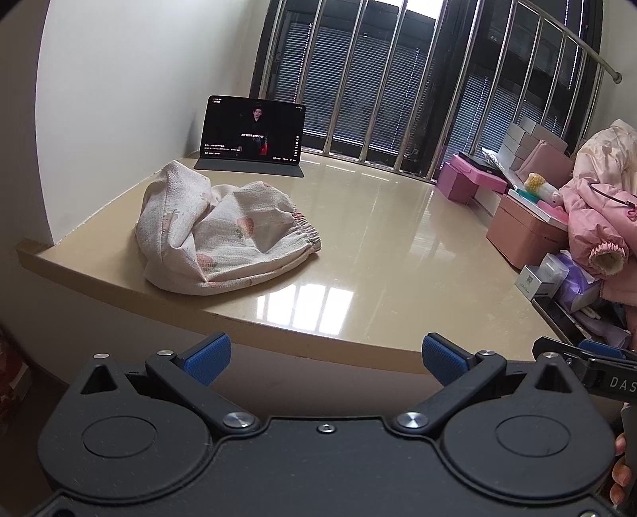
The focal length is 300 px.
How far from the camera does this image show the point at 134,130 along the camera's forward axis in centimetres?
46.3

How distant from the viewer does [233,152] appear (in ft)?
2.47

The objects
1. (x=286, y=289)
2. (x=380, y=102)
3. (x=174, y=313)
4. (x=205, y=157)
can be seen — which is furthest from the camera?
(x=380, y=102)

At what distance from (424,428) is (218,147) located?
2.730 ft

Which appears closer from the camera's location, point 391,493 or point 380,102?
point 391,493

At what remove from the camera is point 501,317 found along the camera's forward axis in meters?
0.42

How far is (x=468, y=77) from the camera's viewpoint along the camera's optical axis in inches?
33.48

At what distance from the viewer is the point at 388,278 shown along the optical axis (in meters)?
0.44

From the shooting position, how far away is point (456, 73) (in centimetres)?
81.9

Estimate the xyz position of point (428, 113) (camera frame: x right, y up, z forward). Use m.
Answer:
(0.376, 0.547, 0.955)

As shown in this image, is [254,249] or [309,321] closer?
[309,321]

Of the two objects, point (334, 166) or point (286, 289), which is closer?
point (286, 289)

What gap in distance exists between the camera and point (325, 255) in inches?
17.96

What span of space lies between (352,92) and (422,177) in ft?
1.29

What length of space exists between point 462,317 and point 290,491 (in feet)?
1.36

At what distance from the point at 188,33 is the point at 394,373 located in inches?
32.01

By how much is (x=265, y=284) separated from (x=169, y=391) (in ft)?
0.98

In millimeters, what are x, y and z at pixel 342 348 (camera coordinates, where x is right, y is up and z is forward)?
(18, -96, 324)

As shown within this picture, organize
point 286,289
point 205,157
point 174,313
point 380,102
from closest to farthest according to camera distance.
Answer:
point 174,313 → point 286,289 → point 205,157 → point 380,102

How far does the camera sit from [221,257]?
347 mm

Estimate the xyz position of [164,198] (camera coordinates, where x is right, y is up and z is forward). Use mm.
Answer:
(-210, 82, 339)

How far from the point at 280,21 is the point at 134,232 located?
2.971ft

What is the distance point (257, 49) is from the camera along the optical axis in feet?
2.79
